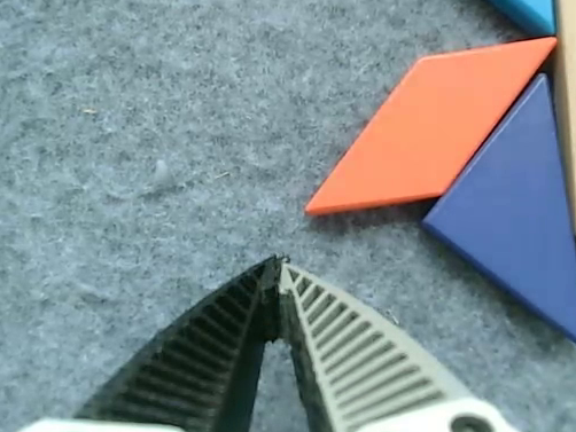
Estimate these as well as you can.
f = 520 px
the orange parallelogram at pixel (x=435, y=128) distance from viewpoint:
12.4 cm
the point at (x=351, y=339) z-depth:
9.7 cm
the point at (x=528, y=269) depth (from camera):
11.9 cm
the point at (x=407, y=152) z distance from camera:
12.5 cm
distance from camera to the point at (x=274, y=29):
14.1 cm
distance the orange parallelogram at pixel (x=435, y=128) to the point at (x=528, y=269):
3.9 cm
